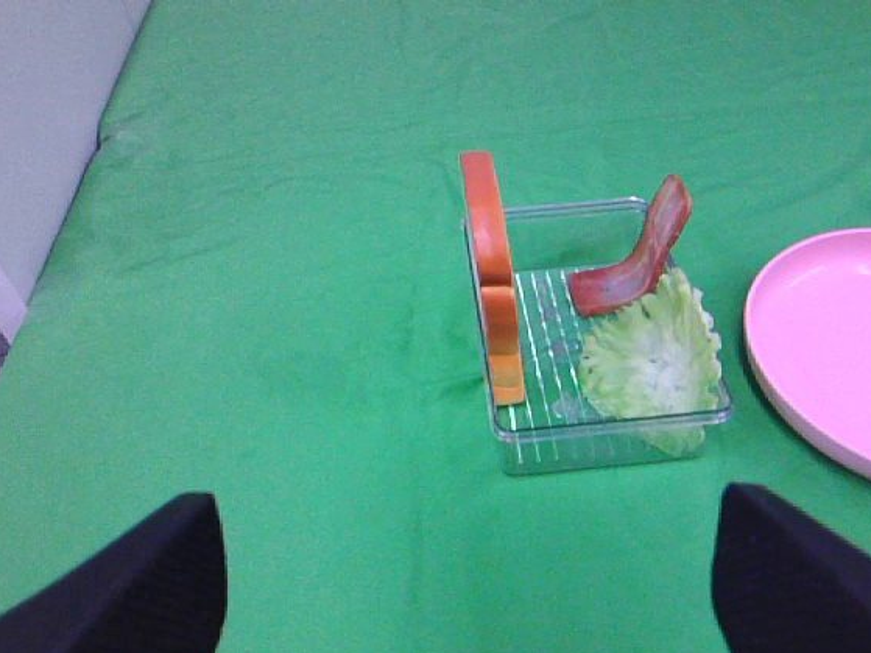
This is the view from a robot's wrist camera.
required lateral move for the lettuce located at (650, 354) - right
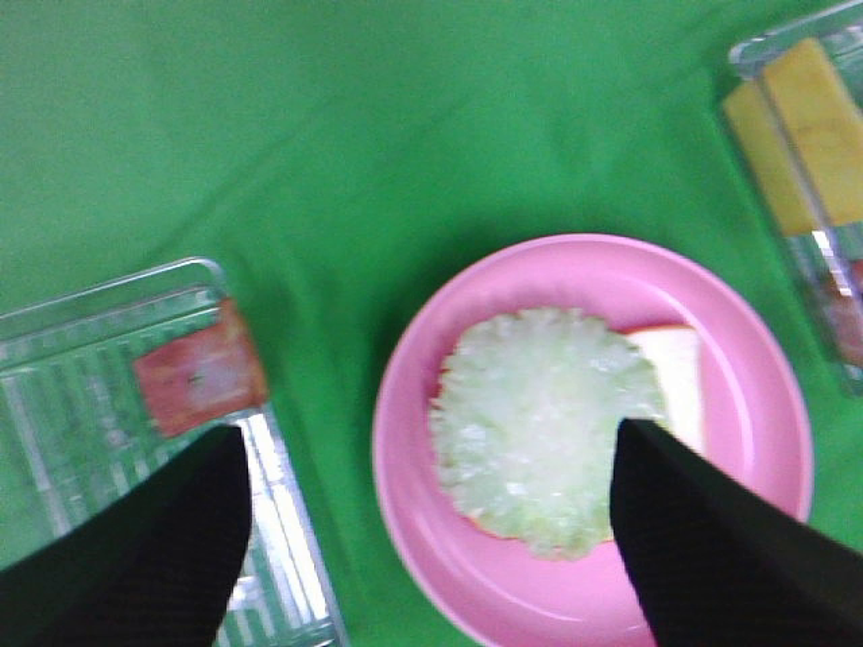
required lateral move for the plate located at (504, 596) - right
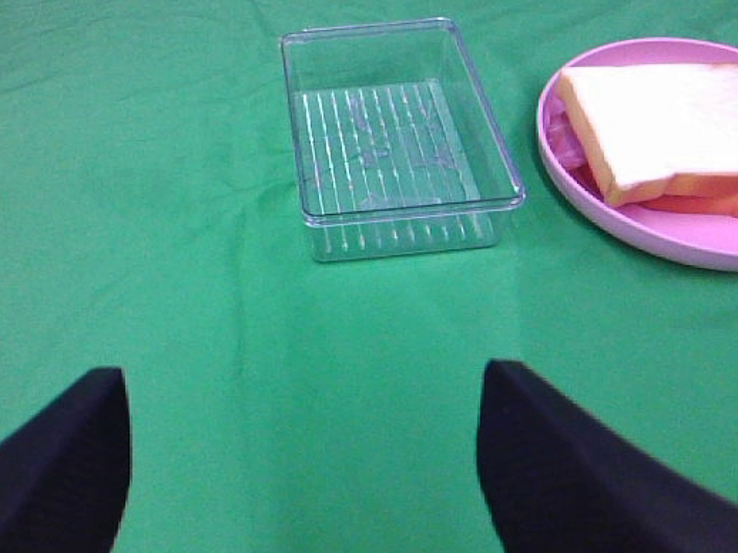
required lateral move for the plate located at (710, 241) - right
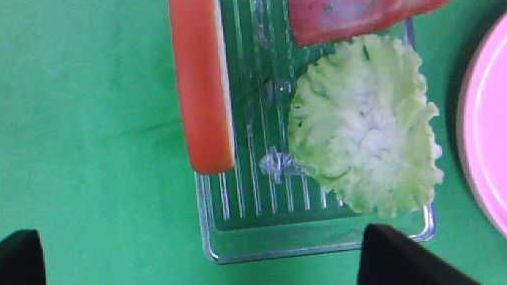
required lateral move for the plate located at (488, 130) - right
